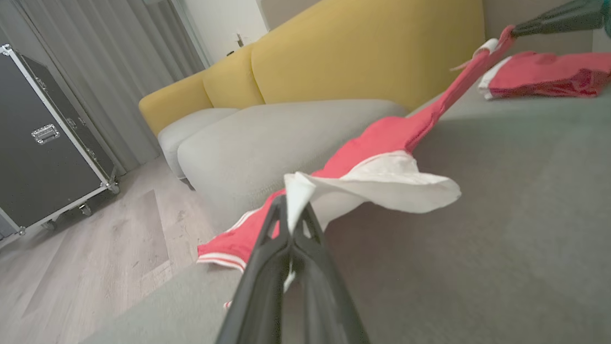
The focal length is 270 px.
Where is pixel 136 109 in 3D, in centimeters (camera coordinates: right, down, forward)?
(-193.7, -72.4, 298.3)

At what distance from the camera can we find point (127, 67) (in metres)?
2.87

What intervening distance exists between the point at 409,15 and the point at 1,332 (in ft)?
6.47

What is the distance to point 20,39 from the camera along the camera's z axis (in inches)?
92.21

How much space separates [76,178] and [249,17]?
1.77 metres

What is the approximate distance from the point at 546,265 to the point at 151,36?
12.229 ft

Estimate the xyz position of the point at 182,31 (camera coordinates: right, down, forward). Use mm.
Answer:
(-1455, -1658, 3128)

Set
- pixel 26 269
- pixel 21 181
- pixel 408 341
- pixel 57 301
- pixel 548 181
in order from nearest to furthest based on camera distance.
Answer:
1. pixel 408 341
2. pixel 548 181
3. pixel 57 301
4. pixel 26 269
5. pixel 21 181

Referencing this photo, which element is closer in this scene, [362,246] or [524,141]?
[362,246]

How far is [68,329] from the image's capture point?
0.90 m

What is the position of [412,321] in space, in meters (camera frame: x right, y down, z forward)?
(0.076, 0.106, 0.190)

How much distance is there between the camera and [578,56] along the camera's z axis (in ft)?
1.27

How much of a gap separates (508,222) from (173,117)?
269.2 centimetres

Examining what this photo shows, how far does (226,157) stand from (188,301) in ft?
1.85

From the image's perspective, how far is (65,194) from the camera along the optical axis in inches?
75.07

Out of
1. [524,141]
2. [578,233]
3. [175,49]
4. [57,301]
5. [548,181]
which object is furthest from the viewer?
[175,49]

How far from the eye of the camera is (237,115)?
53.88 inches

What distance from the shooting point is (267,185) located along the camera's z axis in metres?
0.59

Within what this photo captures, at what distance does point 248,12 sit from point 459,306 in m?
2.11

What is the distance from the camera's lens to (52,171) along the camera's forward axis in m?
1.84

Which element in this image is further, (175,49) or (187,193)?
(175,49)

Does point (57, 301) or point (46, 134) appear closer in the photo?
point (57, 301)

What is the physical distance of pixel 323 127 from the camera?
0.73 metres
